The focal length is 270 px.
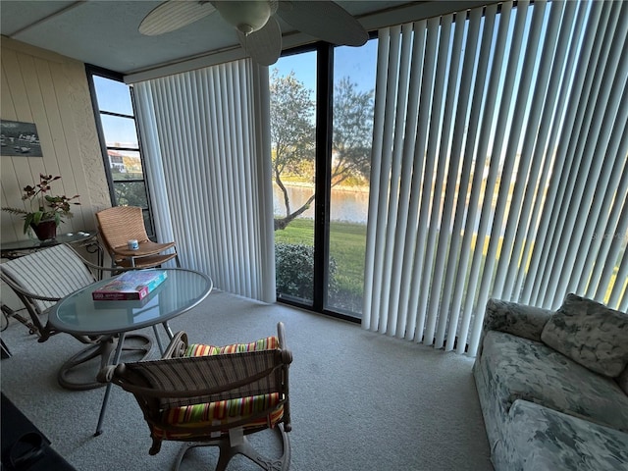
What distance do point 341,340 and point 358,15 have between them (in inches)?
99.4

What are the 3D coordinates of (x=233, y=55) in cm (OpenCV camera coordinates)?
(-72, -160, 236)

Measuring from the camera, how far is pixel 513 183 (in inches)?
69.3

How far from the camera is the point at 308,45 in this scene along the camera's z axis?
218 cm

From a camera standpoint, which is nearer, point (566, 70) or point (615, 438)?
point (615, 438)

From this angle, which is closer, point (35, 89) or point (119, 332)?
point (119, 332)

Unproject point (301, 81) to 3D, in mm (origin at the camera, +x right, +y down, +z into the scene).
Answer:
(-108, -1352, 2336)

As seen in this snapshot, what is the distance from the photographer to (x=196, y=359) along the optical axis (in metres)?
0.90

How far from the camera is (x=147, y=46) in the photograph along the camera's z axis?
7.84 ft

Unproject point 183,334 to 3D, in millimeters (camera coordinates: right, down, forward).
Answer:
(-692, 525, 1412)

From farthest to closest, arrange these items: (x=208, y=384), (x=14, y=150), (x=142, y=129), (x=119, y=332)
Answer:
(x=142, y=129)
(x=14, y=150)
(x=119, y=332)
(x=208, y=384)

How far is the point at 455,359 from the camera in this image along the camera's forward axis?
209 centimetres

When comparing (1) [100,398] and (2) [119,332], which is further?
(1) [100,398]

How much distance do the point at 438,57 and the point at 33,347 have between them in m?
3.76

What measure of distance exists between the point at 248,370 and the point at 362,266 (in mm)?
1636

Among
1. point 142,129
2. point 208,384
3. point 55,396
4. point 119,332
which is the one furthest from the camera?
point 142,129

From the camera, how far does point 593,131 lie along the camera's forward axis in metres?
1.55

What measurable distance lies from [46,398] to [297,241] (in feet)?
6.89

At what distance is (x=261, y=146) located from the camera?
2469 mm

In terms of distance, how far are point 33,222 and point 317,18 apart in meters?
2.89

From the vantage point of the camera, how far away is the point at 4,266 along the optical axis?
1675 mm

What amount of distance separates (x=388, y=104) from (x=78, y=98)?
318 cm

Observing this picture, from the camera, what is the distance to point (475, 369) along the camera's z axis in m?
1.88
